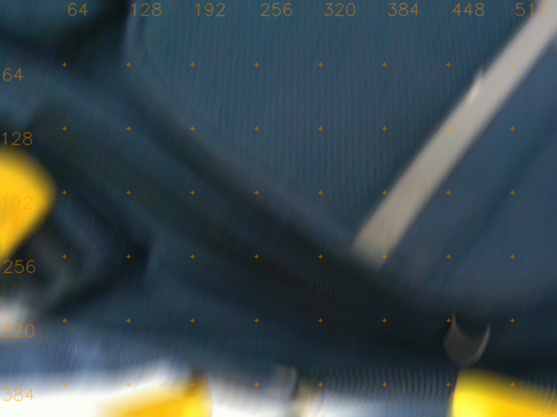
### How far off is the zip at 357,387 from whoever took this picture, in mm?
about 122 mm

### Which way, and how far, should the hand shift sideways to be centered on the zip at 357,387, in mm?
right 8 mm

